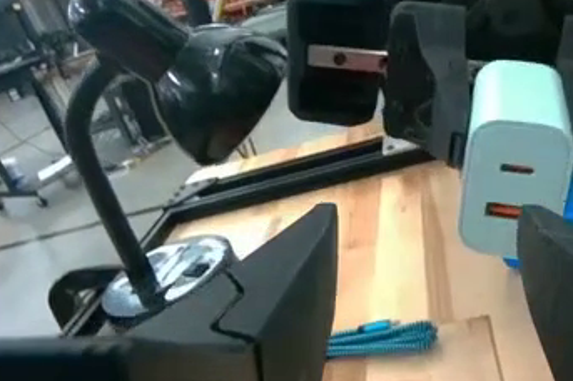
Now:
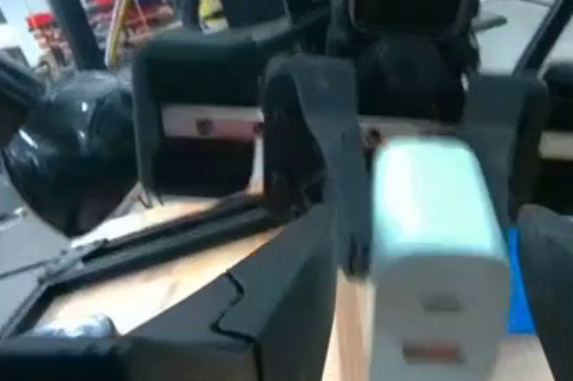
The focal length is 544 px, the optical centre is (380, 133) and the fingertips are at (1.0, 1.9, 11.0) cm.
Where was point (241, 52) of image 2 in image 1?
out of view
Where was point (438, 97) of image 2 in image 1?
[538, 43]
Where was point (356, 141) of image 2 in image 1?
[462, 70]
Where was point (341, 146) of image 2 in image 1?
[449, 71]
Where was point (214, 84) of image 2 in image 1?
[348, 26]
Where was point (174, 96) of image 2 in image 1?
[314, 35]
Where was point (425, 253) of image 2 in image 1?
[506, 121]
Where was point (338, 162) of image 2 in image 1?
[445, 84]
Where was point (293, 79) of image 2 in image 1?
[413, 18]
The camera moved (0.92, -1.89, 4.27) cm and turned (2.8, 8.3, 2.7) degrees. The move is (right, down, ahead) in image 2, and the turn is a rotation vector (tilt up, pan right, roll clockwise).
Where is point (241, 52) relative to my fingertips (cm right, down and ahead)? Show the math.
In image 1: out of view, so can't triangulate
Depth ~ 18.9 cm
Right of the camera = (x - centre x) * depth / focal length = (241 - 380) * 18.9 / 544 = -4.8 cm
Down from the camera = (y - centre y) * depth / focal length = (52 - 133) * 18.9 / 544 = -2.8 cm
Offset = (right, down, depth) - fingertips = (-4.8, -2.8, 18.9) - (1.0, 1.9, 11.0) = (-5.8, -4.7, 7.9) cm
Would the fingertips close on that exact spot? no
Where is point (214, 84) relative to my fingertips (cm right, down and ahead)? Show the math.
In image 1: (348, 26)
Lens distortion: small
With the camera's turn undone = (348, 26) rotated by (-2.8, -8.3, -2.7) degrees = (264, 55)
Parallax in x = 264 - 214 = 50 px
Pixels from centre = 264 - 380 = -116 px
Depth = (focal length * move right - pixels from centre * move ahead) / parallax = (544 * 0.92 - (-116) * 4.27) / 50 = (500.48 - (-495.32)) / 50 = 995.8 / 50 = 19.9 cm
Right of the camera = (x - centre x) * depth / focal length = (214 - 380) * 19.9 / 544 = -6.1 cm
Down from the camera = (y - centre y) * depth / focal length = (84 - 133) * 19.9 / 544 = -1.8 cm
Offset = (right, down, depth) - fingertips = (-6.1, -1.8, 19.9) - (1.0, 1.9, 11.0) = (-7.1, -3.7, 8.9) cm
Would the fingertips close on that exact spot? no
